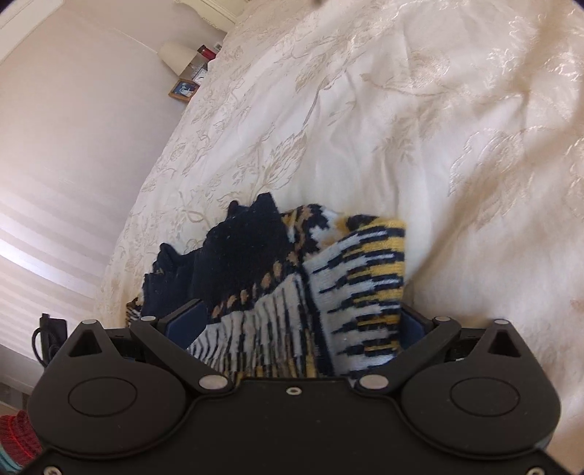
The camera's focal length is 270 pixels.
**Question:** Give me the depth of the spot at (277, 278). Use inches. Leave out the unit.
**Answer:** 6.7

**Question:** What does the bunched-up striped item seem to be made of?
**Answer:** It seems to be made of soft fabric.

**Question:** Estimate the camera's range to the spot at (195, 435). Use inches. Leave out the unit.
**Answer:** 1.6

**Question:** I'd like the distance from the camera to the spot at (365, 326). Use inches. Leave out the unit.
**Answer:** 4.8

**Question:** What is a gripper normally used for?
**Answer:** It is used for grasping and holding objects.

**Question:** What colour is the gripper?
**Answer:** Black

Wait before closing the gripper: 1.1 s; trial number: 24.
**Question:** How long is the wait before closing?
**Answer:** 1.1 s

